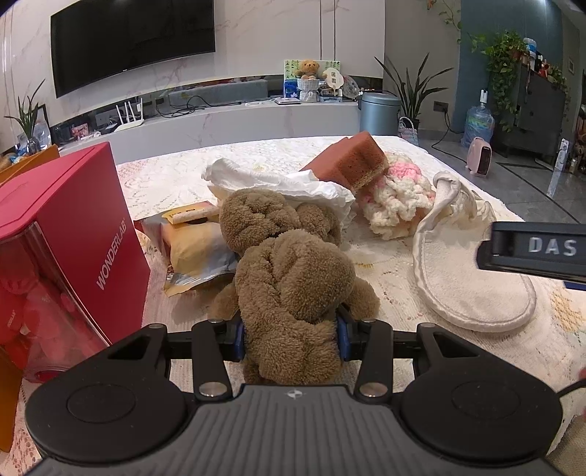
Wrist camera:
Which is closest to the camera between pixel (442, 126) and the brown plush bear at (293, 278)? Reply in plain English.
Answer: Weighing pixel (442, 126) against the brown plush bear at (293, 278) for camera distance, the nearer is the brown plush bear at (293, 278).
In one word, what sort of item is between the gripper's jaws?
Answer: Plush
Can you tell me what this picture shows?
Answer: A black gripper reaches over a cluttered table with a brown fuzzy toy, a red box, a pale cloth bag and other items, in a room with a wall-mounted screen and plants behind.
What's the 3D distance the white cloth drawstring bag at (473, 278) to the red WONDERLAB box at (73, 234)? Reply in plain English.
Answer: The white cloth drawstring bag at (473, 278) and the red WONDERLAB box at (73, 234) sit about 26.0 cm from each other.
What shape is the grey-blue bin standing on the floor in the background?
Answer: It is a cylinder.
